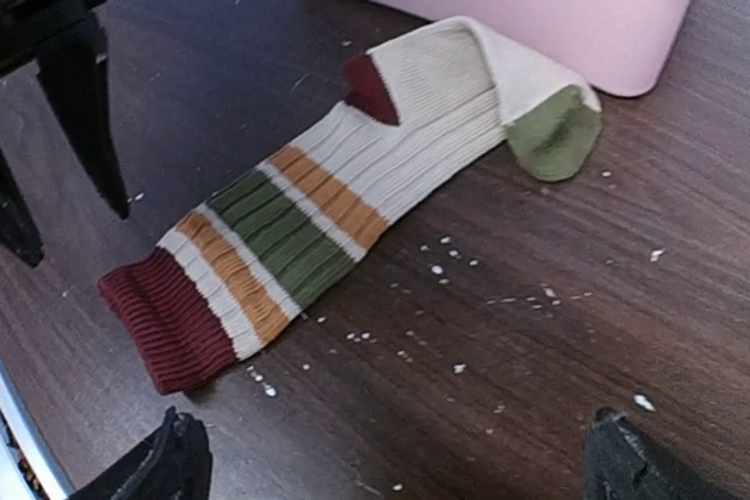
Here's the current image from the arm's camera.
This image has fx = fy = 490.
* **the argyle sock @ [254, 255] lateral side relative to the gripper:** Left.
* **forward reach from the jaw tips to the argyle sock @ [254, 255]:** 11.9 centimetres.
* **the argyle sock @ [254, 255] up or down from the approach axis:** Down.
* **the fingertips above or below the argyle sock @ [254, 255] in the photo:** Below.
